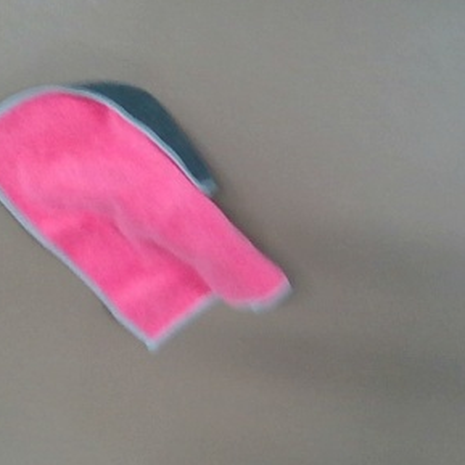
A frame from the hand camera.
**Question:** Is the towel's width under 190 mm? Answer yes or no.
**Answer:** Yes.

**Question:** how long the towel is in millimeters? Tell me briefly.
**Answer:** Roughly 222 mm at its longest.

